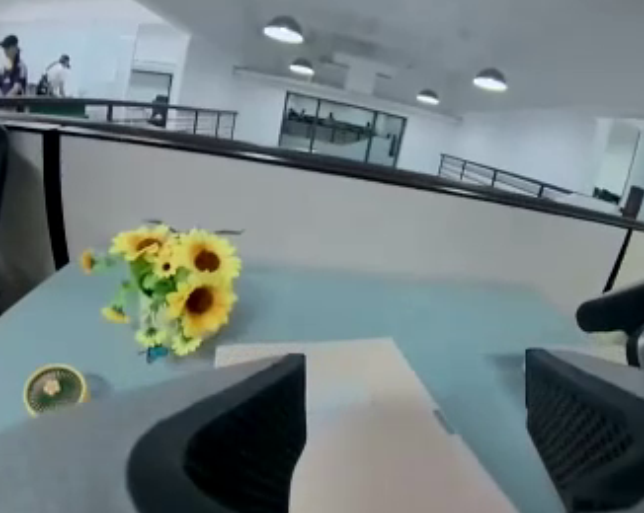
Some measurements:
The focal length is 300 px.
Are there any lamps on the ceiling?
Yes, several round lamps hang from the ceiling.

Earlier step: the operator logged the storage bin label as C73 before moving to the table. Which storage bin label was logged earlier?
Bin label C73

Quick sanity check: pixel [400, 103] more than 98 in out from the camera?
Yep.

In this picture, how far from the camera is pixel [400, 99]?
About 233 in from the camera.

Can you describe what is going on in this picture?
A dark two-sided gripper reaches over a pale blue-green tabletop holding a bunch of yellow flowers, a small round object with a gold-coloured rim and a flat, pale rectangular item. A low light-coloured partition stands behind the table. Beyond it is a bright white room with round ceiling lamps, railings and a couple of people at the far left.

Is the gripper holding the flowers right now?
No, the flowers are sitting on the table away from the gripper's jaws.

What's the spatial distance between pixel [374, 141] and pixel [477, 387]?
About 268 in, straight-line.

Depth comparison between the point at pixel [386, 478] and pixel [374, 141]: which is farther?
Pixel [374, 141], I'd say.

